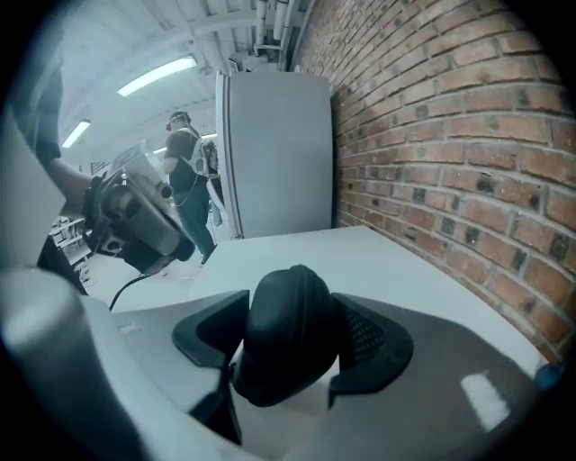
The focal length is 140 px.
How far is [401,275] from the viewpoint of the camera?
25.5cm

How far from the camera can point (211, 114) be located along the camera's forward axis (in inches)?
95.51

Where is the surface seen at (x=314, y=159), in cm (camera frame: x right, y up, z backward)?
(11.3, 32.7, -62.2)

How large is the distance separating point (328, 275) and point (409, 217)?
1.019 feet

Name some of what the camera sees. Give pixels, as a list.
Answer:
- rounded case [288, 332]
- person [184, 181]

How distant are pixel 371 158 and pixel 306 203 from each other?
362 mm

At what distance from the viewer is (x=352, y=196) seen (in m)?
0.629

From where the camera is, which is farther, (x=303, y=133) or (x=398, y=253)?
(x=303, y=133)

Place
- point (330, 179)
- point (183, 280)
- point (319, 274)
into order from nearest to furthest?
point (319, 274) < point (330, 179) < point (183, 280)

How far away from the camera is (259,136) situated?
21.30 inches

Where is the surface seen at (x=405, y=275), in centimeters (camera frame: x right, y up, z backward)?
(26.6, -11.6, -25.1)

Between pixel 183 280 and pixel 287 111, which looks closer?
pixel 287 111

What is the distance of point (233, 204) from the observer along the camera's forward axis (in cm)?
61.7

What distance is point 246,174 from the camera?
0.588 m

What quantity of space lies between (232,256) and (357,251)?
0.375 meters

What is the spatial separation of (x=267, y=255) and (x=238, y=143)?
510 millimetres

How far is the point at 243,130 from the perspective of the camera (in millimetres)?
517

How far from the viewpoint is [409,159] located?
11.72 inches
